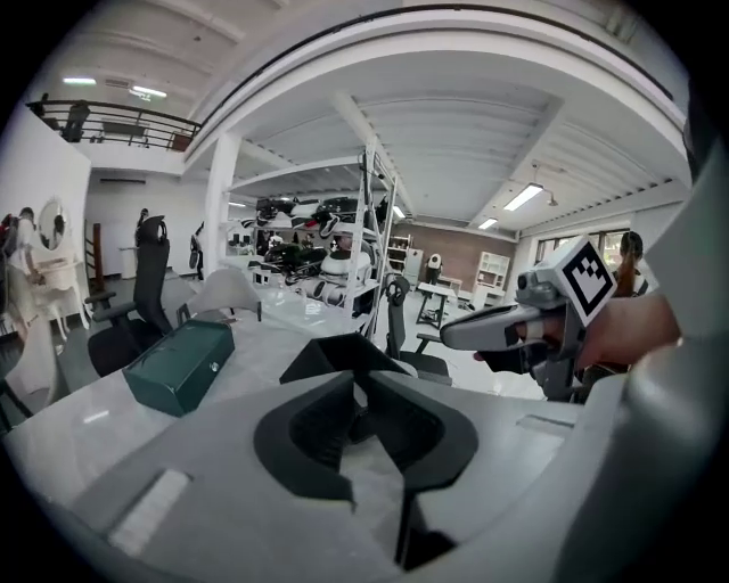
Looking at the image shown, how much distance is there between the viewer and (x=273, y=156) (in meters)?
2.527

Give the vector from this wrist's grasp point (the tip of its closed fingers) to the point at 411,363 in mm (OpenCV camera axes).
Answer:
(413, 596, 1277)

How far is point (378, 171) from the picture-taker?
111.5cm

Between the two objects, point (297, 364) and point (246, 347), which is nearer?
point (297, 364)

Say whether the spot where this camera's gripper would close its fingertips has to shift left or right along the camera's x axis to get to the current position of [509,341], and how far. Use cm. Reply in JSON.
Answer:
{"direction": "right", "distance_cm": 13.1}

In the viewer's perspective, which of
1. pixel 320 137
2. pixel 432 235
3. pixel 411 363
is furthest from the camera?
pixel 432 235

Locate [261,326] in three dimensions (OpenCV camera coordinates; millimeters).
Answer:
(-362, 134, 555)

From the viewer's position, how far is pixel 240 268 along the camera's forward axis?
154.5 cm

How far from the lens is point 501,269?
4.682m

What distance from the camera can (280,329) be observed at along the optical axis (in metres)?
0.557

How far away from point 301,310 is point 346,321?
77.0 centimetres

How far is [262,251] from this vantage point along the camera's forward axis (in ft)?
7.750

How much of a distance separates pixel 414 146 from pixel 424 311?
10.294ft

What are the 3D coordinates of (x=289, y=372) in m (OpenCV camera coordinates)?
(-0.159, 0.184, 0.337)

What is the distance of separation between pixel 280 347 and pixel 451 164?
3.265 meters

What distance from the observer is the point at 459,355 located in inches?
92.79

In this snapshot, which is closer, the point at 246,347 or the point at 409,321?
the point at 246,347

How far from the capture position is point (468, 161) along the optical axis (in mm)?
1992

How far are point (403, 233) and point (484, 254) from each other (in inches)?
107.97

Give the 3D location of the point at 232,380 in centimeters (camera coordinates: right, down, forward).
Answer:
(-28.9, 20.5, 30.1)

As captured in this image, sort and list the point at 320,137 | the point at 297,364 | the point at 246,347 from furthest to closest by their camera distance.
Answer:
the point at 320,137
the point at 246,347
the point at 297,364

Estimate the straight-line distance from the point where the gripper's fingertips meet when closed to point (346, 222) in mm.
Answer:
1109

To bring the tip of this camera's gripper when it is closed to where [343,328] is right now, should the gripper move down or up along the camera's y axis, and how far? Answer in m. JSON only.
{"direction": "down", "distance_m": 0.214}

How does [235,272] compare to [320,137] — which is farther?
[320,137]

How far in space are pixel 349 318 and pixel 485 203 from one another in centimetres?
440.4

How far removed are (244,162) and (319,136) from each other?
180.2 centimetres

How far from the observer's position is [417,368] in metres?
1.329
